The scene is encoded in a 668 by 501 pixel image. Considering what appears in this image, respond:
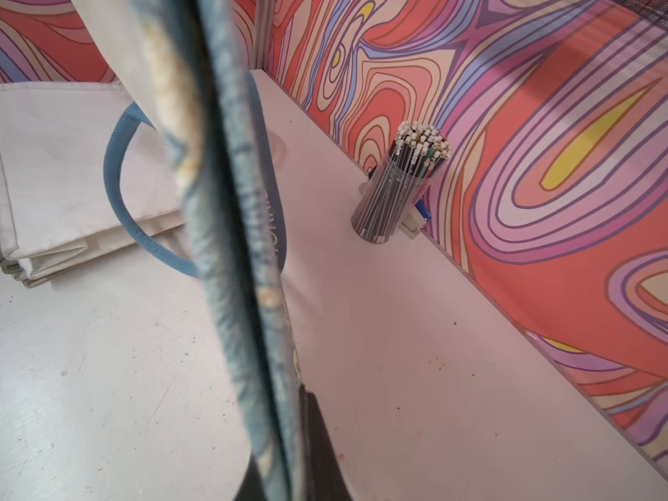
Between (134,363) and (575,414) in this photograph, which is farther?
(575,414)

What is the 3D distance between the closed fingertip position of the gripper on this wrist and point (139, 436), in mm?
297

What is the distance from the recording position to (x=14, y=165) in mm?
325

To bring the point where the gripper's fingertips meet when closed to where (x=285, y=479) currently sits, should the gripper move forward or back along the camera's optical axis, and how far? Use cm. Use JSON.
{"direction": "back", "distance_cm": 3.3}

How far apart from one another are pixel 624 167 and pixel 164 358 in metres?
0.628

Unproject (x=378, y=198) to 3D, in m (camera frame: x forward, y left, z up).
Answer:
(0.483, -0.070, 0.081)

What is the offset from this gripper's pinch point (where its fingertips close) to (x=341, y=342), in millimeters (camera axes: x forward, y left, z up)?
(317, -20, -73)

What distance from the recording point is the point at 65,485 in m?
0.235

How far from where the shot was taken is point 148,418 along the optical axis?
0.931 feet

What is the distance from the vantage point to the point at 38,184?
0.326 meters

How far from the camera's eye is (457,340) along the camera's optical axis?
0.480 meters

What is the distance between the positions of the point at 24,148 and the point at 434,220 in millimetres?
706

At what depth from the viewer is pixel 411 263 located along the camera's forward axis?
0.546 m

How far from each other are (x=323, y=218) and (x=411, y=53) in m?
0.326

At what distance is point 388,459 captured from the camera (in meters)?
0.349

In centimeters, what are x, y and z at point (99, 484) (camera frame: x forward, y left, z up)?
(24.4, 22.8, -21.3)

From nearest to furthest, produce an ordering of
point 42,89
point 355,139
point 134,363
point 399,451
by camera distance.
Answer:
point 134,363
point 399,451
point 42,89
point 355,139

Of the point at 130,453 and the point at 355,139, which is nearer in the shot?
the point at 130,453

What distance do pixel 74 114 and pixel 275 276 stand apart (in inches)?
23.04

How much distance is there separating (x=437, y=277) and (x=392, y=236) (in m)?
0.107

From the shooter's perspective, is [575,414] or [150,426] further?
[575,414]

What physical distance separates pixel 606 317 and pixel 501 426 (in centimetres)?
22.6

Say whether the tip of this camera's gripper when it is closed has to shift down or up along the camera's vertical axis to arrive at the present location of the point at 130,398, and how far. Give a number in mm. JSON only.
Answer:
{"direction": "down", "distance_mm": 105}

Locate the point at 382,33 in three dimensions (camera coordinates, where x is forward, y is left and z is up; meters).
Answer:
(0.565, -0.091, 0.395)

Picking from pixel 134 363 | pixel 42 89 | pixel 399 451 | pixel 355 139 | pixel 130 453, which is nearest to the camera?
pixel 130 453

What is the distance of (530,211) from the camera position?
500 millimetres

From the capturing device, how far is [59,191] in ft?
1.090
